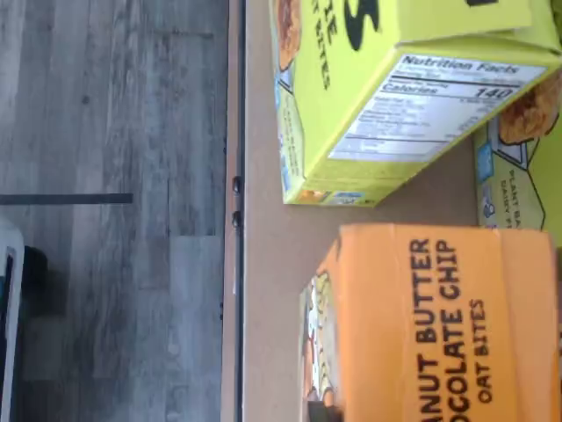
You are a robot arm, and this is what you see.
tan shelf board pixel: x=264, y=265
